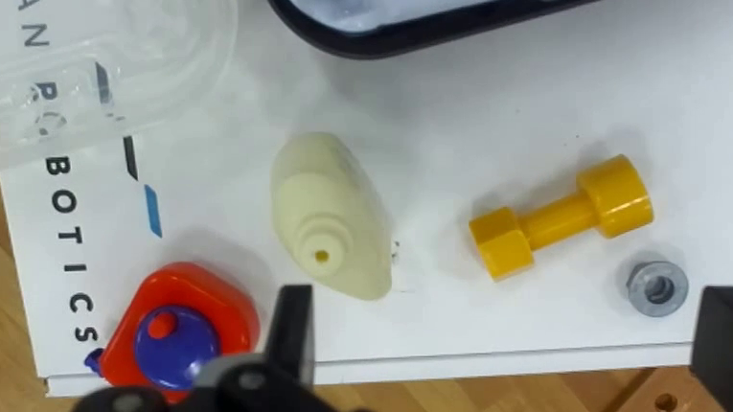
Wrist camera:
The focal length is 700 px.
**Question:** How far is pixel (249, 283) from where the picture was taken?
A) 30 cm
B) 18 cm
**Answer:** A

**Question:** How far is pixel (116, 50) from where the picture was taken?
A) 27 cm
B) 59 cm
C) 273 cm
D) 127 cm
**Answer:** A

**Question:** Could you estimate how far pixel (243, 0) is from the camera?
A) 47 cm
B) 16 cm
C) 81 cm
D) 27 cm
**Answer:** D

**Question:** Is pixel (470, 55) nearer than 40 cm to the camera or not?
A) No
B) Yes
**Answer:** B

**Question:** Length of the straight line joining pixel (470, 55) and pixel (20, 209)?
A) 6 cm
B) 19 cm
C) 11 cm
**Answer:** B

